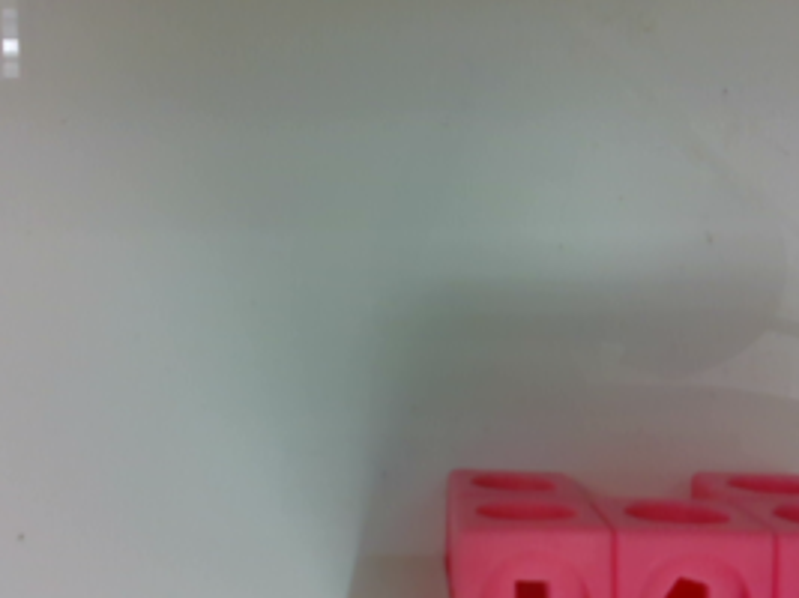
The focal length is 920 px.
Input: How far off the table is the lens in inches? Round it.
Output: ~6 inches
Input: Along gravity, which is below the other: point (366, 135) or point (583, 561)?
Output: point (366, 135)
